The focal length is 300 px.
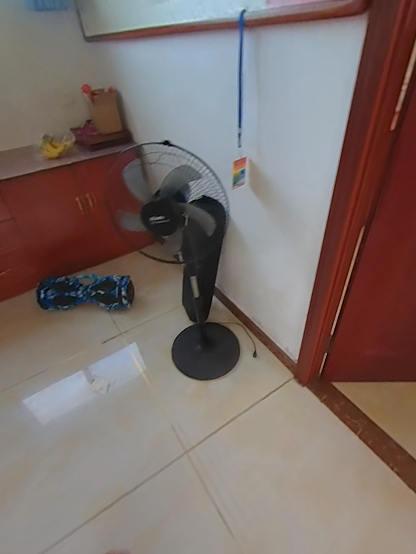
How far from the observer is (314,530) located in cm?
106.4

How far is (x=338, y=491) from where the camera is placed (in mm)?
1130

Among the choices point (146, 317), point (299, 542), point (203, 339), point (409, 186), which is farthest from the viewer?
point (146, 317)

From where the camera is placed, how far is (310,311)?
49.87 inches

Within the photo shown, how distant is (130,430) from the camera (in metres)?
1.401

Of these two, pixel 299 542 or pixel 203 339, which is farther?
pixel 203 339

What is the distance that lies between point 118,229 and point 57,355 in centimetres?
99.7

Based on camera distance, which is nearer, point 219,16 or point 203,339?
point 219,16

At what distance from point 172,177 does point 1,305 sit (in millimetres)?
1798

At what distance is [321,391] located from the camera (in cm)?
149.0

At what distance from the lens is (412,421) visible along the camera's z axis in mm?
1376

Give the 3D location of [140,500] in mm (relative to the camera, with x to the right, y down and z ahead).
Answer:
(-263, 878, 1180)

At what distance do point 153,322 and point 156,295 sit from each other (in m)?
0.235

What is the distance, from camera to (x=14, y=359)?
1.716m

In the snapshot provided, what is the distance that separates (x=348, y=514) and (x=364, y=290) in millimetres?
809

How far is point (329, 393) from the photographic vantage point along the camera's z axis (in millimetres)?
1483

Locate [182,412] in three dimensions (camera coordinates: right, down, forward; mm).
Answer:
(-121, 649, 1447)

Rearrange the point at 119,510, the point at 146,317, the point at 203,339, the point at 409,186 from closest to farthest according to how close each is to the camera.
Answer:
1. the point at 409,186
2. the point at 119,510
3. the point at 203,339
4. the point at 146,317

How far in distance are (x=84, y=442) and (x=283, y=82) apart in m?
1.637

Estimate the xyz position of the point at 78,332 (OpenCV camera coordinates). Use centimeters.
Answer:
(-80.4, 34.8, 187.2)

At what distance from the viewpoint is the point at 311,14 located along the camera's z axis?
80.1cm

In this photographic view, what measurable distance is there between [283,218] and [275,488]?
109.4 centimetres

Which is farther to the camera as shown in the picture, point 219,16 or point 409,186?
point 219,16
